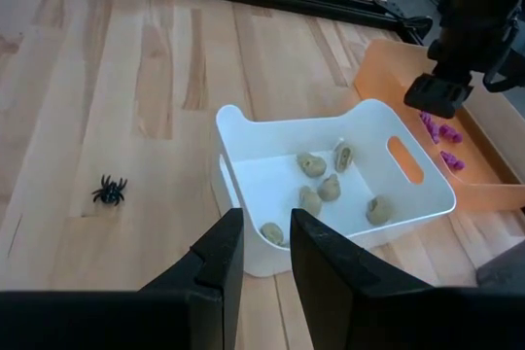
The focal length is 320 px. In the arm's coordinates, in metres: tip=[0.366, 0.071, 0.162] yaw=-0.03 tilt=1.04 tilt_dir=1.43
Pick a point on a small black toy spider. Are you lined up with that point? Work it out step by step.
Small black toy spider: pixel (110, 194)
Spot straight below the gripper: (214, 334)
Offset right in the image ~ -0.102 m
Offset up in the image ~ 0.109 m
Image right, in the arm's axes = (cos(yaw), sin(yaw)) = (cos(-0.03), sin(-0.03)) = (1.000, -0.030)
Image up, in the arm's axes = (-sin(yaw), cos(yaw)) = (0.030, 1.000)
Move = offset right * image right + offset up * image up = -0.102 * (1.000, -0.030) + 0.109 * (0.030, 1.000) = (-0.099, 0.112) m
Target = tip + move = (0.366, 0.071) + (-0.099, 0.112) = (0.267, 0.183) m
Distance to move = sqrt((-0.099)**2 + 0.112**2) = 0.149 m
Lined up (within 0.02 m)? 0.149 >= 0.02, so no
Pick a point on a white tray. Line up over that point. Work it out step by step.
White tray: pixel (259, 179)
Spot straight below the gripper: (214, 334)
Offset right in the image ~ 0.037 m
Offset up in the image ~ 0.148 m
Image right, in the arm's axes = (cos(yaw), sin(yaw)) = (cos(-0.03), sin(-0.03)) = (1.000, -0.030)
Image up, in the arm's axes = (-sin(yaw), cos(yaw)) = (0.030, 1.000)
Move = offset right * image right + offset up * image up = 0.037 * (1.000, -0.030) + 0.148 * (0.030, 1.000) = (0.041, 0.147) m
Target = tip + move = (0.366, 0.071) + (0.041, 0.147) = (0.407, 0.218) m
Distance to move = sqrt(0.041**2 + 0.147**2) = 0.153 m
Lined up to begin with (within 0.02 m)? 0.153 >= 0.02, so no
